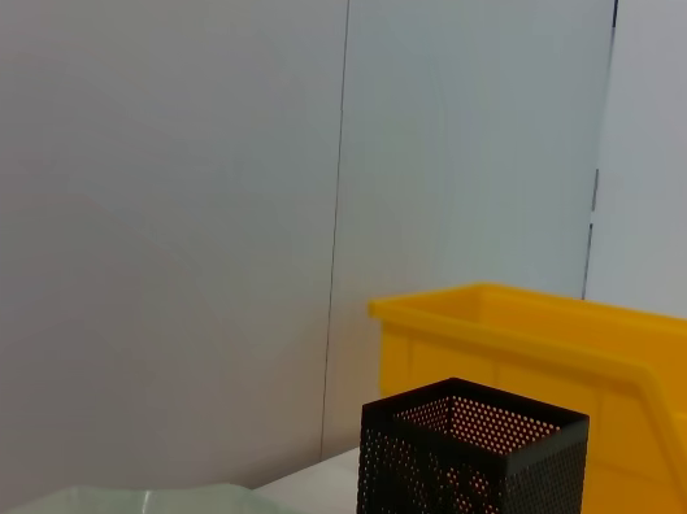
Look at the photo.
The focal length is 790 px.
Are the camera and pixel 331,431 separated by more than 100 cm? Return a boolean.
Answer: false
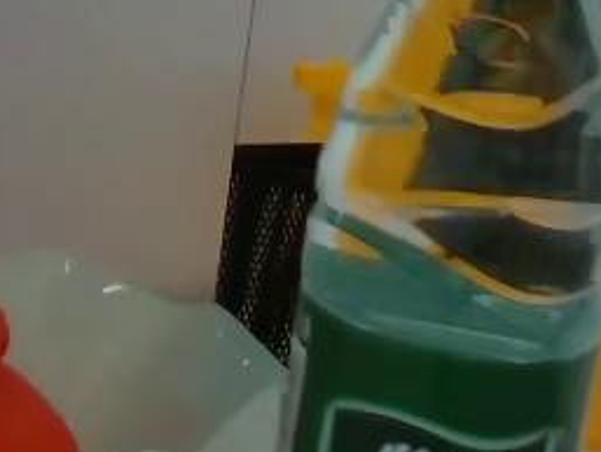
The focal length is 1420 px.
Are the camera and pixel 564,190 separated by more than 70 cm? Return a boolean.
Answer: false
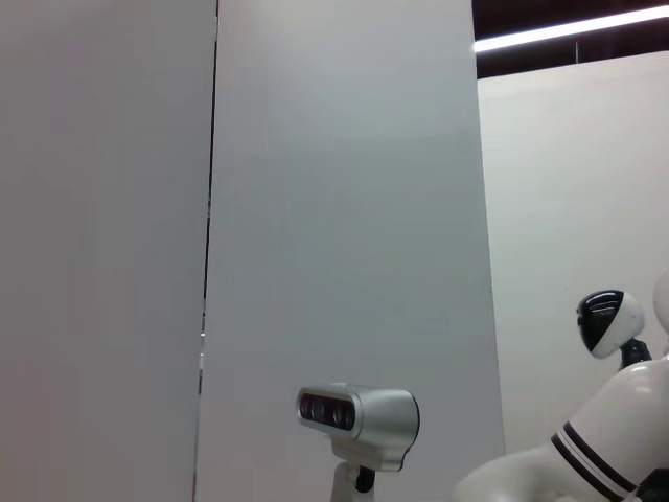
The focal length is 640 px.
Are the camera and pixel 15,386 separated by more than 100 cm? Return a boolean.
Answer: false
